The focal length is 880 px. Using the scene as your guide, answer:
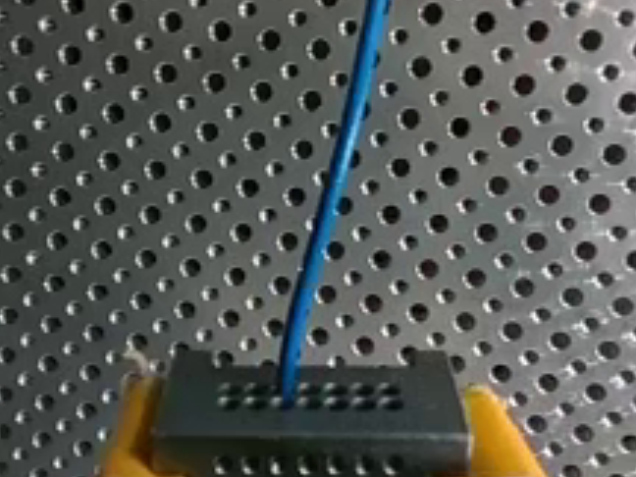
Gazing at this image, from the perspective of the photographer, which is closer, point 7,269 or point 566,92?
point 566,92

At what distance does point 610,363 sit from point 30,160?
26.0 cm

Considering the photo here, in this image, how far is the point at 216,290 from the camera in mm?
387

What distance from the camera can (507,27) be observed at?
34.3 centimetres

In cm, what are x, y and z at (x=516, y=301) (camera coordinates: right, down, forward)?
(8.3, 2.7, 37.1)

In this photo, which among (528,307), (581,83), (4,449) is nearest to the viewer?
(581,83)

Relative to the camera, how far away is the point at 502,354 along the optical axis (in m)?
0.378

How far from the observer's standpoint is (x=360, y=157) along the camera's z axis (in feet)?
1.187

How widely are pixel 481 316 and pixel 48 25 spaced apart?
0.215m

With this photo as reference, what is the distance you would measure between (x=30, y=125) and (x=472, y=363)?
21.3cm

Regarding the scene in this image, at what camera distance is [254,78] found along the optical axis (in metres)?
0.357

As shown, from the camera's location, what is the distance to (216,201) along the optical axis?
0.374m

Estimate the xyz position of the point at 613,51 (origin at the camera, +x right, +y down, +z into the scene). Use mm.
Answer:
(111, -70, 341)

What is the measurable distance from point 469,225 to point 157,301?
13.9 centimetres

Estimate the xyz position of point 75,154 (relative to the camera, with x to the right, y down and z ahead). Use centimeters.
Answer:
(-10.2, -3.5, 37.3)

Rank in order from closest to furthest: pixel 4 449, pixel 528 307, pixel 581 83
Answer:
pixel 581 83 → pixel 528 307 → pixel 4 449

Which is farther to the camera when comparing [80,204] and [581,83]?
[80,204]

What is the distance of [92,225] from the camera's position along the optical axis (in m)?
0.381

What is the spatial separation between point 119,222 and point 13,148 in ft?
0.177

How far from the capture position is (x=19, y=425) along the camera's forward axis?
1.353ft

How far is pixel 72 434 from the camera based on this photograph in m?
0.411
